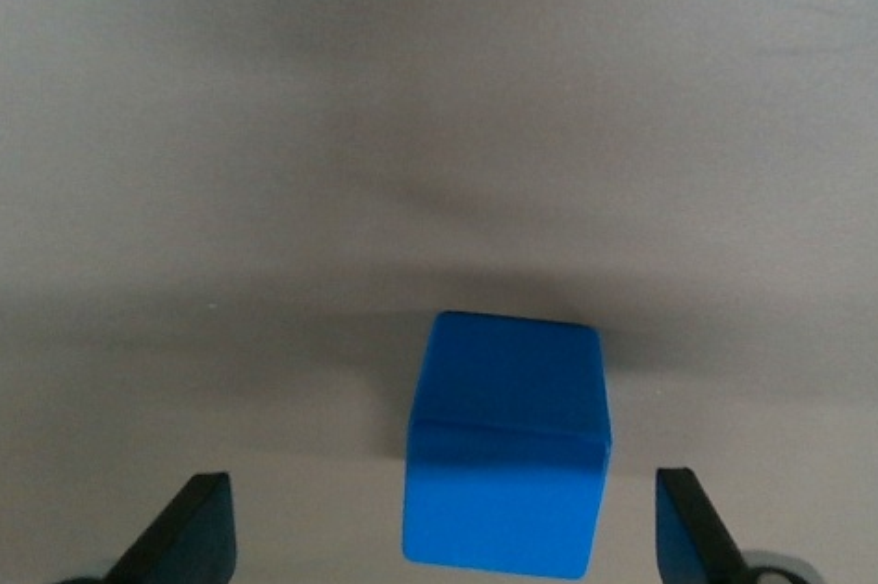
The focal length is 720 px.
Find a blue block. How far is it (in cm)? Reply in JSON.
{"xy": [511, 431], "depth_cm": 16.6}
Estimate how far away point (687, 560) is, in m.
0.124
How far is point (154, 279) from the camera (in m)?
0.212
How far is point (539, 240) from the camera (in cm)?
19.9
